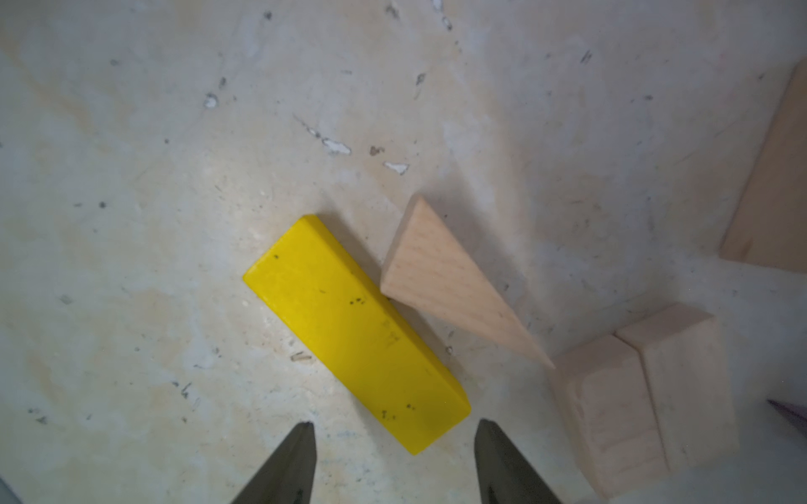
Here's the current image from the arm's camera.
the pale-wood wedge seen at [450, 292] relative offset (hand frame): 0.6 inches right; 1.7 inches up; 0.2 inches forward
